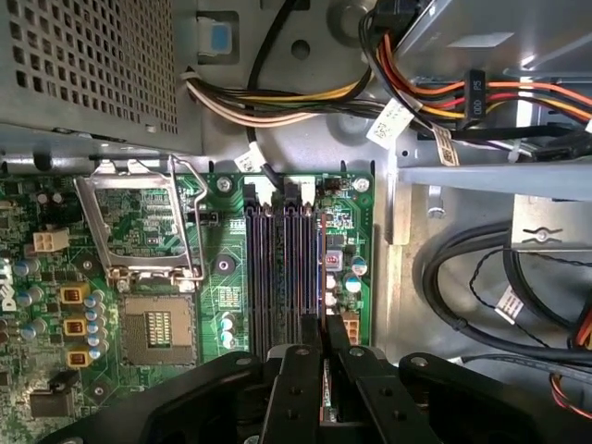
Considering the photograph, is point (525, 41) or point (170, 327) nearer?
point (525, 41)

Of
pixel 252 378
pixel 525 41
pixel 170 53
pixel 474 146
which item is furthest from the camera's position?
pixel 474 146

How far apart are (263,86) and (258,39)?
0.024 meters

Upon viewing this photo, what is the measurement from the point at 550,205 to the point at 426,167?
0.055 m

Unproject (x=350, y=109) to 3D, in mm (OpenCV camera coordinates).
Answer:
(27, -59, 184)

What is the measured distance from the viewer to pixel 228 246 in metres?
0.197

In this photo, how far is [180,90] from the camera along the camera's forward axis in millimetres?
164

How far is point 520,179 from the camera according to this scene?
8.5cm

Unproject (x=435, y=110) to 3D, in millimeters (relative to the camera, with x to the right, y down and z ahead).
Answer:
(60, -51, 159)

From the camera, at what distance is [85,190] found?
169mm

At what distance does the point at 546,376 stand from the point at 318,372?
182 millimetres

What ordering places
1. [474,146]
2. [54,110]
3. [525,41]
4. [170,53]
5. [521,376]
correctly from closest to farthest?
[54,110] → [525,41] → [170,53] → [474,146] → [521,376]

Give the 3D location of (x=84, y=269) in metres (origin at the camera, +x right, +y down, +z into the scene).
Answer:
(-0.116, 0.024, 0.198)

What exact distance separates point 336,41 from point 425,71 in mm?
52

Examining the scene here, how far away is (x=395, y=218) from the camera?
0.655 feet

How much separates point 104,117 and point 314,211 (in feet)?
0.359

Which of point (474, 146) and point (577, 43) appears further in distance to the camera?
point (474, 146)

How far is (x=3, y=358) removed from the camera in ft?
0.675

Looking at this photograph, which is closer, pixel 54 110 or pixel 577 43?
pixel 54 110

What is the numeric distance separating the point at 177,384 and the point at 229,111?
0.420ft

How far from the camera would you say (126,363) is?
20.3 cm

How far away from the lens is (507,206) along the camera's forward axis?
8.01 inches

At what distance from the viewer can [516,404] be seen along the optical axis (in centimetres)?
8.4
